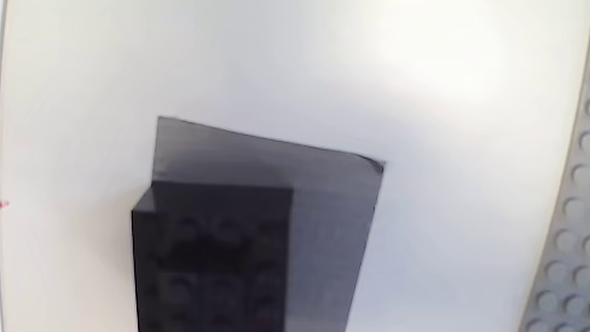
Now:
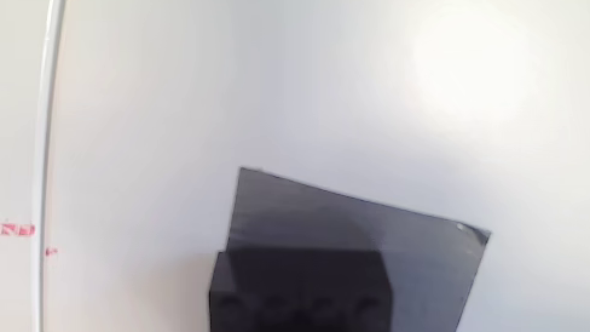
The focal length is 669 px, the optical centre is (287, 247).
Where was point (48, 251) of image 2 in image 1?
[2, 204]
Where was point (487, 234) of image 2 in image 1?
[383, 163]
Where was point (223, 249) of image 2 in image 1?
[147, 186]
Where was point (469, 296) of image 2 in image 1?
[372, 222]
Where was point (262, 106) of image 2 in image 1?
[175, 61]
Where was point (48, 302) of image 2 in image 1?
[3, 250]
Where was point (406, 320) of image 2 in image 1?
[316, 247]
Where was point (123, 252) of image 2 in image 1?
[64, 199]
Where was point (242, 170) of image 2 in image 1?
[160, 118]
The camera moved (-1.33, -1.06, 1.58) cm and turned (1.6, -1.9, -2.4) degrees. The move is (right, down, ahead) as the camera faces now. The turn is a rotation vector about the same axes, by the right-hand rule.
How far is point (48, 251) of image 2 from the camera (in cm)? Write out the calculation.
In image 1: (2, 204)
Lens distortion: too large to triangulate
Depth ≈ 13.9 cm
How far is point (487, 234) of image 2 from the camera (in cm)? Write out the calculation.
In image 1: (383, 163)
Lens distortion: too large to triangulate
Depth ≈ 12.7 cm
